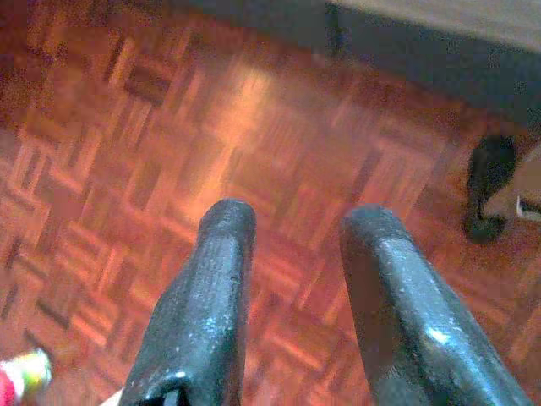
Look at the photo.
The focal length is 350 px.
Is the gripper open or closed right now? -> The gripper is open.
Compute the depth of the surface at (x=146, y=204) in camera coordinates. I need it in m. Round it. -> 0.85 metres
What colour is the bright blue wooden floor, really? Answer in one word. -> Reddish-brown
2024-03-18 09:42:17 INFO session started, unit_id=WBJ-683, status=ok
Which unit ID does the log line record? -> WBJ-683
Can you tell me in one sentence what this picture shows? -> Two dark gripper fingers reach out over a reddish-brown parquet floor, with a dark object at the right and something colourful at the lower left.
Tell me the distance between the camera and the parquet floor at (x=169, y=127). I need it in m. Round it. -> 0.83 metres
